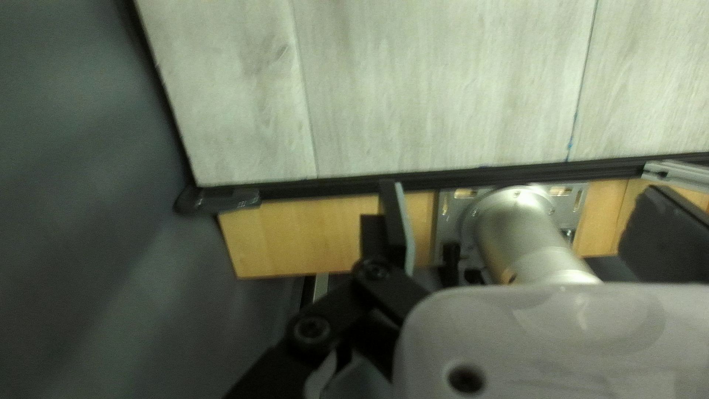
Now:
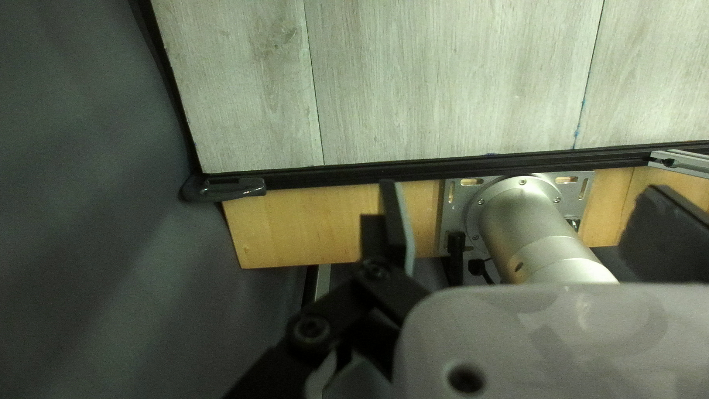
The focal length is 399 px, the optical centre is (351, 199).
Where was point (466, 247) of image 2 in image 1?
[462, 256]
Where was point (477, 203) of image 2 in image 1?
[471, 215]
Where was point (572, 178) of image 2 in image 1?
[565, 190]
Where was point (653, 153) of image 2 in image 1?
[646, 166]
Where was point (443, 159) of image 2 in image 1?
[436, 171]
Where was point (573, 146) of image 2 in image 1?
[566, 159]
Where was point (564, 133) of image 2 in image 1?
[557, 146]
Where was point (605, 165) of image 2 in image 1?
[598, 177]
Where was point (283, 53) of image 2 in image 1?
[275, 69]
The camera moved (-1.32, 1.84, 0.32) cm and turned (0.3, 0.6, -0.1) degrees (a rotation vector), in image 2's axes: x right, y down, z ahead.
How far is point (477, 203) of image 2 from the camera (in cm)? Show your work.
Same point in image 1: (471, 215)
Lens distortion: small
Without the rotation = (471, 215) rotated by (-0.3, -0.6, 0.1) degrees = (466, 217)
Disparity in y = 217 - 203 = 14 px
Pixels from centre = 217 - 199 = 18 px
Depth = (focal length * move down - pixels from centre * move ahead) / disparity = (399 * 1.84 - 18 * 0.32) / 14 = (734.16 - 5.76) / 14 = 728.4 / 14 = 52.0 cm
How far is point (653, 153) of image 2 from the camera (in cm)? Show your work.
Same point in image 1: (646, 166)
Lens distortion: small
Without the rotation = (646, 166) rotated by (-0.3, -0.6, 0.1) degrees = (640, 169)
Disparity in y = 169 - 153 = 16 px
Pixels from centre = 169 - 199 = -30 px
Depth = (focal length * move down - pixels from centre * move ahead) / disparity = (399 * 1.84 - (-30) * 0.32) / 16 = (734.16 - (-9.6)) / 16 = 743.76 / 16 = 46.5 cm
